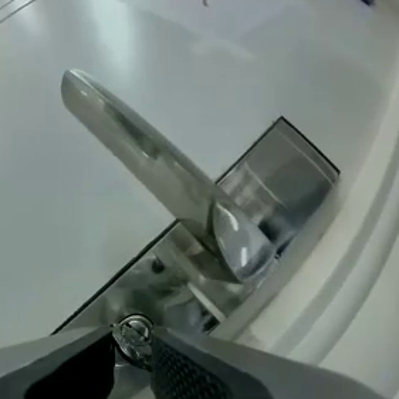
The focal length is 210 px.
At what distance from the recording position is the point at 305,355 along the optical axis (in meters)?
0.105

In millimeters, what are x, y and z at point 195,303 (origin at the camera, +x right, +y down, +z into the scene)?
(0, 63, 124)

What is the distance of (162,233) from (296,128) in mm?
147

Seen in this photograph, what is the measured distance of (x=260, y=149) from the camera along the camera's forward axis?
0.174m

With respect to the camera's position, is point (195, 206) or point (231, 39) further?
point (231, 39)

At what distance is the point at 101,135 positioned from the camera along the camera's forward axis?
0.314 feet

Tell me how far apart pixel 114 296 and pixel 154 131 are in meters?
0.101

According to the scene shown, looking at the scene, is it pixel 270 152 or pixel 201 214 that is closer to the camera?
pixel 201 214

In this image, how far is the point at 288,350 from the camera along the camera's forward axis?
10.7 centimetres

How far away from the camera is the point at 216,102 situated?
0.613 ft

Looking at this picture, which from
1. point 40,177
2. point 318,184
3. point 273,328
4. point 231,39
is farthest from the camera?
point 231,39

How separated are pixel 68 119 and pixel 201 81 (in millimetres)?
124

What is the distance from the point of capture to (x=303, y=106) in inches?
7.98

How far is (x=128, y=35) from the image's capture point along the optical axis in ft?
0.671

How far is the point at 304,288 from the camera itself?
131 mm

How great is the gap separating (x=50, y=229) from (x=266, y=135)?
18.5 centimetres

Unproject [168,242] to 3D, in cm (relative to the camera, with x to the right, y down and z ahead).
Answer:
(-2.0, 2.8, 13.7)

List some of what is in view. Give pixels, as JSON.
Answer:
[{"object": "key", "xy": [131, 335]}]
